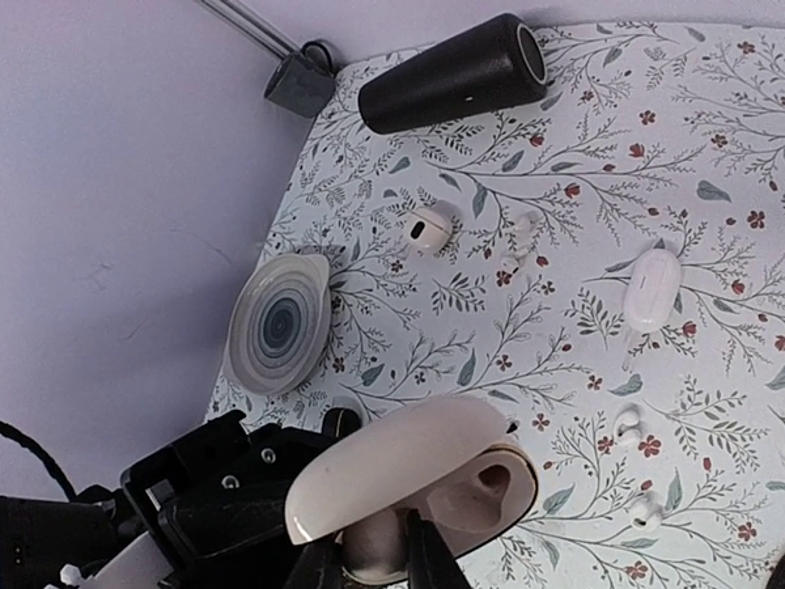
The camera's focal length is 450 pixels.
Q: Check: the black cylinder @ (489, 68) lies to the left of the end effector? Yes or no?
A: No.
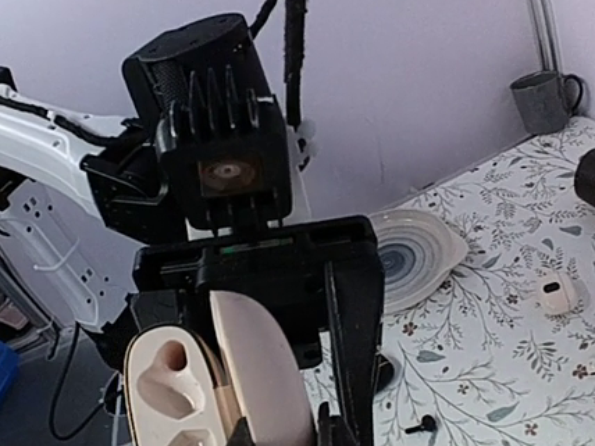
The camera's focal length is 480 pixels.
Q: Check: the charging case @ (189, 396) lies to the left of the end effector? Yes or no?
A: Yes.
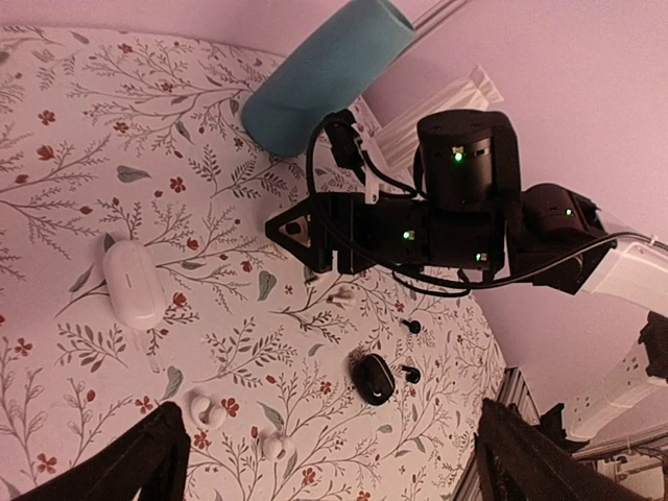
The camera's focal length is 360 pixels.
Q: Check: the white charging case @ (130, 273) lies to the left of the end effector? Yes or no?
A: Yes.
